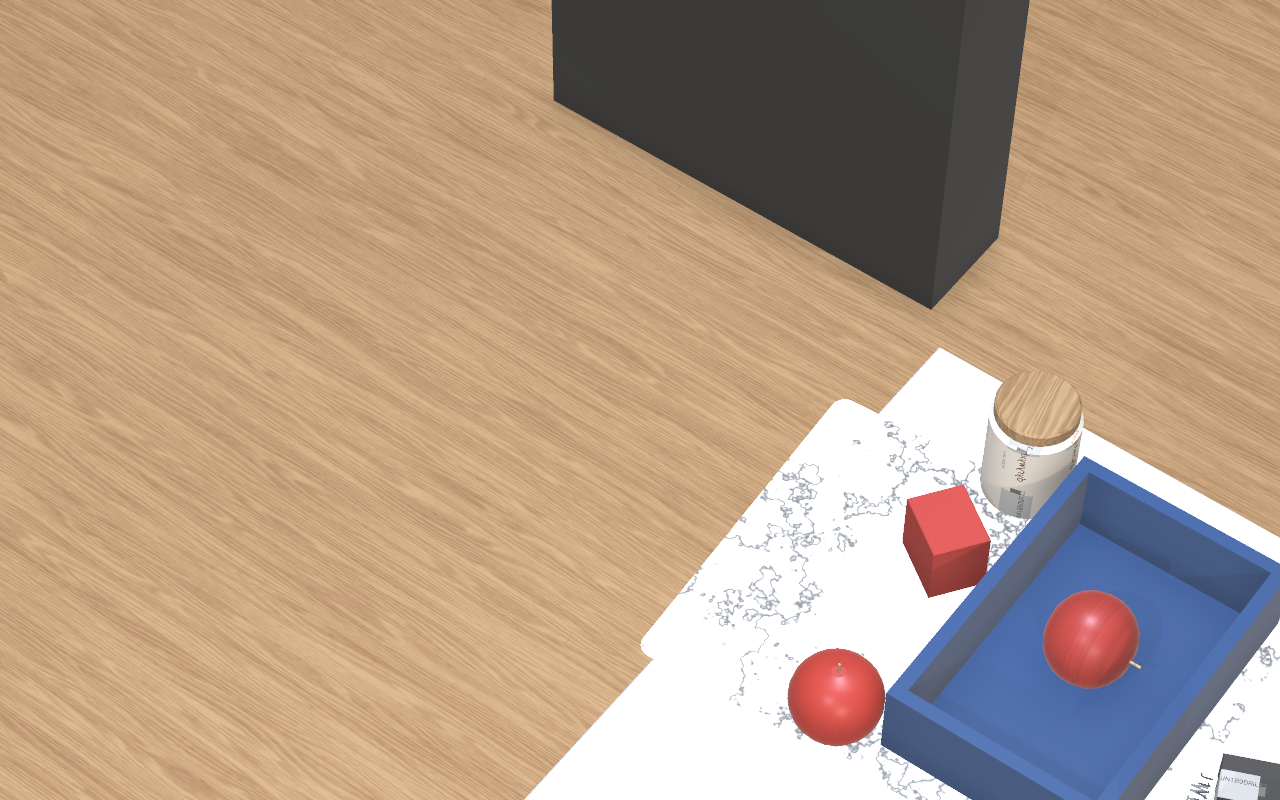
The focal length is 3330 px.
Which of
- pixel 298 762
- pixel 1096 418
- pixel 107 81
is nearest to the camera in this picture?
pixel 298 762

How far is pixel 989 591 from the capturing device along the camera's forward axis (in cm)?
272.1

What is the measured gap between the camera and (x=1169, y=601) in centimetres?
280.4

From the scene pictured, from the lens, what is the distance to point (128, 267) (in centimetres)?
418.5

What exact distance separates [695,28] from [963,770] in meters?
1.613

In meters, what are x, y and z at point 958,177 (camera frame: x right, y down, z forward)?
(0.381, -0.266, 3.991)

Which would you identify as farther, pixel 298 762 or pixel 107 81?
pixel 107 81

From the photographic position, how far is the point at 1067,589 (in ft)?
9.224

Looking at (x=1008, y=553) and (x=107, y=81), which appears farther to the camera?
(x=107, y=81)

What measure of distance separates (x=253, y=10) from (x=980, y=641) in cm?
201.9

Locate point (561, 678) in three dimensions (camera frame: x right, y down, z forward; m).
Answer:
(-0.089, 0.317, 3.796)

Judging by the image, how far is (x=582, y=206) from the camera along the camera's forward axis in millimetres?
4255

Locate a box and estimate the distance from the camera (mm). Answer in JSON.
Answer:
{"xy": [946, 540], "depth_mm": 2770}

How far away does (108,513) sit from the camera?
3.941 m

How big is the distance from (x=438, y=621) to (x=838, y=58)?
2.668 feet

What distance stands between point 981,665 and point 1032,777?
0.173 metres

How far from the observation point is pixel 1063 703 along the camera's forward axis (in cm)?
273.9

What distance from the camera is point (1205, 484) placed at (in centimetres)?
397.7
